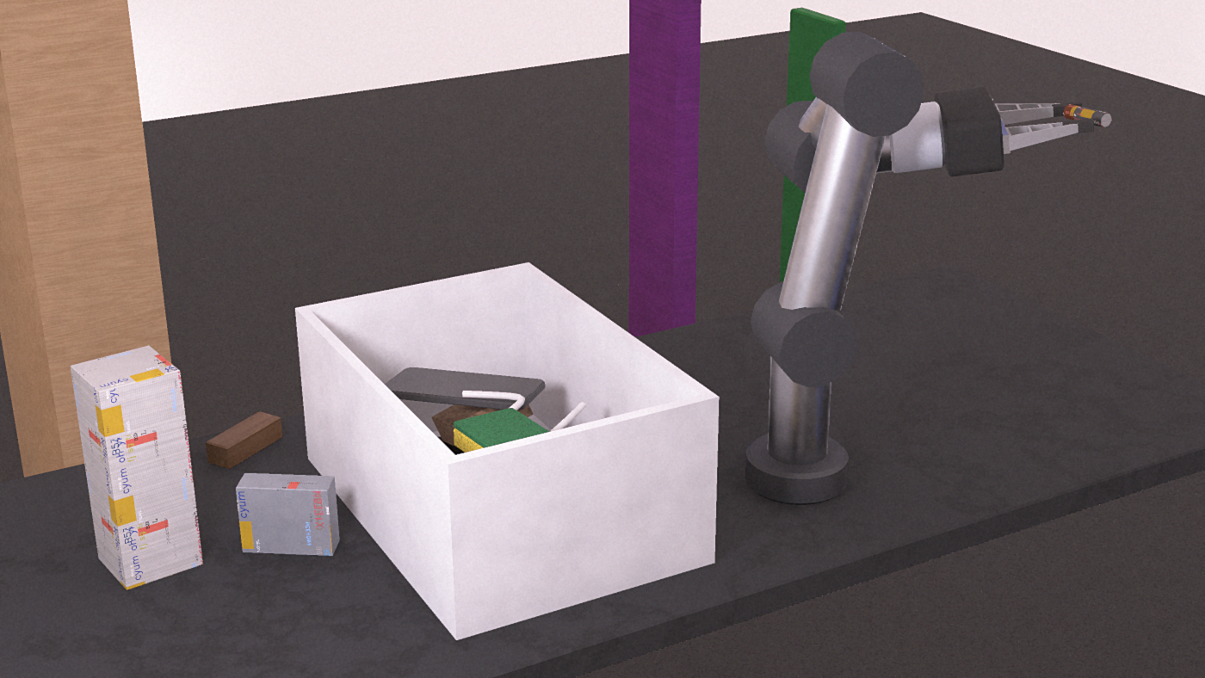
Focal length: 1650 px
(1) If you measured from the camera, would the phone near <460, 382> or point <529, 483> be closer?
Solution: point <529, 483>
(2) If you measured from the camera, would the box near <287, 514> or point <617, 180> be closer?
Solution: the box near <287, 514>
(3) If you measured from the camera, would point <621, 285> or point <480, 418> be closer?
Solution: point <480, 418>
